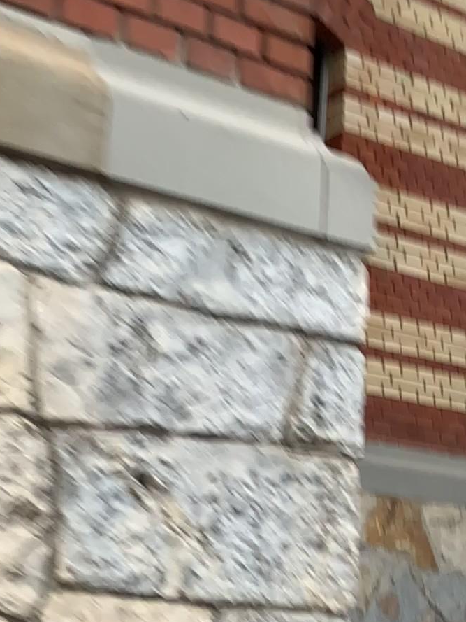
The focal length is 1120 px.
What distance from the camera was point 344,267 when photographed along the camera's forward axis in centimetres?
219

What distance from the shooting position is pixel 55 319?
6.05 feet

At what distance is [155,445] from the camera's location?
1.90 m

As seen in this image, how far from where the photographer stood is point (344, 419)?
2119 millimetres

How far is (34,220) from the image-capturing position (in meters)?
1.86

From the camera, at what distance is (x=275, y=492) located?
2.01 meters

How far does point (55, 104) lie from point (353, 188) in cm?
64

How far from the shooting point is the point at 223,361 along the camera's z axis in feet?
6.60

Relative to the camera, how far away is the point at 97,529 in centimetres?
181

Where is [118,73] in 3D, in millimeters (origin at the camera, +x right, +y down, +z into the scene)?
(-205, -421, 2027)

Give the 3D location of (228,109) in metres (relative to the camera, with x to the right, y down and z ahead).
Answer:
(-0.01, -0.38, 2.14)

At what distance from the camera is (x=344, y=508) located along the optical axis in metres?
2.07

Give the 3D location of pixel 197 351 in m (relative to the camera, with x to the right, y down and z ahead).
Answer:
(-0.06, 0.07, 1.98)
